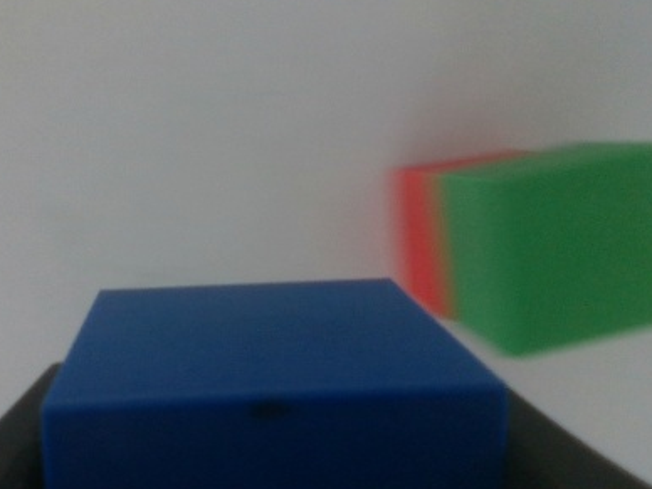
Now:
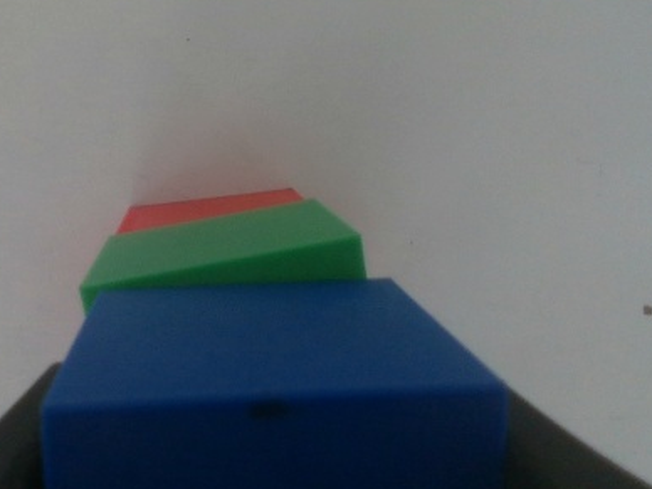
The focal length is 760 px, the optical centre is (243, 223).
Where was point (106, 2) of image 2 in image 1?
[392, 9]
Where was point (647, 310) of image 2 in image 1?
out of view
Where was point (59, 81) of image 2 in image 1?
[356, 70]
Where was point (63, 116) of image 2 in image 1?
[358, 96]
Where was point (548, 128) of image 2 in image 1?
out of view
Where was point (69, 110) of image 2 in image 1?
[363, 91]
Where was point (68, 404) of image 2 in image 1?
on the gripper
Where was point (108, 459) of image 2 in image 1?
on the gripper
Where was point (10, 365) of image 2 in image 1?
hidden
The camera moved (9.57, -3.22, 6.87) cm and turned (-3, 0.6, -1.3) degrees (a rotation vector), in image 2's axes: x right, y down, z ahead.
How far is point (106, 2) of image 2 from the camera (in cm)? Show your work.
Same point in image 1: (392, 9)
Lens distortion: small
Corrected for the turn = (392, 9) rotated by (3, -0.6, 1.3) degrees = (391, -31)
Shift in x = 391 - 106 = 285 px
Pixels from centre = 391 - 243 = 148 px
Depth = (focal length · move right - pixels from centre · move ahead) / shift = (760 · 9.57 - 148 · 6.87) / 285 = (7273.2 - 1016.76) / 285 = 6256.44 / 285 = 22.0 cm
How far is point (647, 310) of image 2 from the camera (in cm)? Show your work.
Same point in image 1: out of view, so can't triangulate
Depth ≈ 25.1 cm
